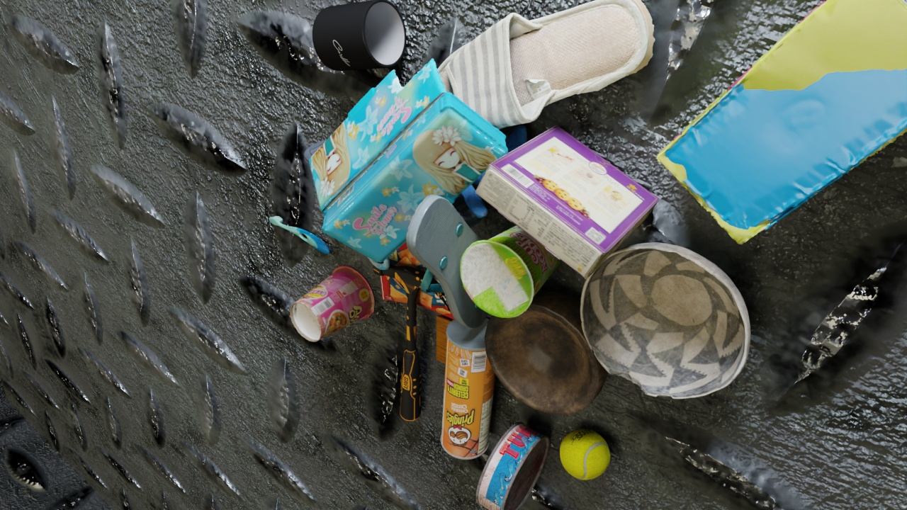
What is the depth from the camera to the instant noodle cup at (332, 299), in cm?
104.2
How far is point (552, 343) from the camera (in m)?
0.793
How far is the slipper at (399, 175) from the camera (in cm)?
87.3
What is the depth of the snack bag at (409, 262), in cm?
93.6
